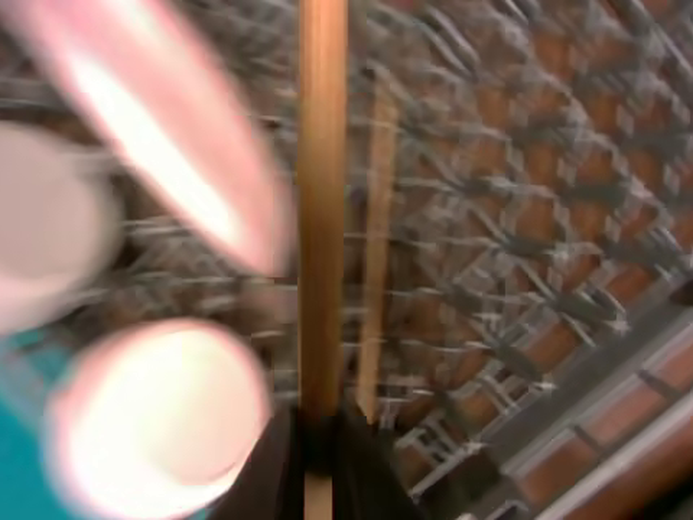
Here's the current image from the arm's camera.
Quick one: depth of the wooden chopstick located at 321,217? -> 79 mm.
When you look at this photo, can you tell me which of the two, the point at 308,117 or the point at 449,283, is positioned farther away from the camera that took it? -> The point at 449,283.
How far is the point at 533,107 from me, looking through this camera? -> 307 mm.
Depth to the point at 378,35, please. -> 292 mm.
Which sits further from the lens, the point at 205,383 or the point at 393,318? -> The point at 393,318.
